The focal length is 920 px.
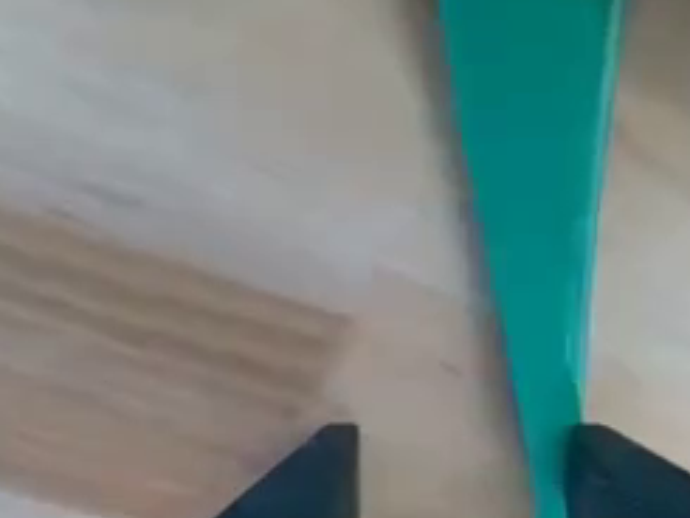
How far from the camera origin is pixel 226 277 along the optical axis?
0.283ft

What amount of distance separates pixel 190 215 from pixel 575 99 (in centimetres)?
3.6

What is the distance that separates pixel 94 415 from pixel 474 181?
0.04 m

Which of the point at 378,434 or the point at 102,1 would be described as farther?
the point at 378,434

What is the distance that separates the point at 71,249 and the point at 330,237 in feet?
0.08

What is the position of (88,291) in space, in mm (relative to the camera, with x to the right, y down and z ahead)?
(-23, 3, 85)

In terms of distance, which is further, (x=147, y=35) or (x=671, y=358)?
(x=671, y=358)

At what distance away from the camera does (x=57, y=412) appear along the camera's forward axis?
90mm

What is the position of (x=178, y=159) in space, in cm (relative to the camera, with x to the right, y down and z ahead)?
(-1.4, -0.9, 8.1)

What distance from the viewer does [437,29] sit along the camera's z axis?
7.7 cm

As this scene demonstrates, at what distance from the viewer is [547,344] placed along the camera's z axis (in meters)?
0.09

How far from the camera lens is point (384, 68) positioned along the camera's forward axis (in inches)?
3.09

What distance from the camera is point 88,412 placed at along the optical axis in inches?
3.55

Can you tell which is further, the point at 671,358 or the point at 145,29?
the point at 671,358

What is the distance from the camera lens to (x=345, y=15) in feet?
0.25

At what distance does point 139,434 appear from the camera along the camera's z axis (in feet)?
0.30

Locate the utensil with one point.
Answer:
(533, 130)
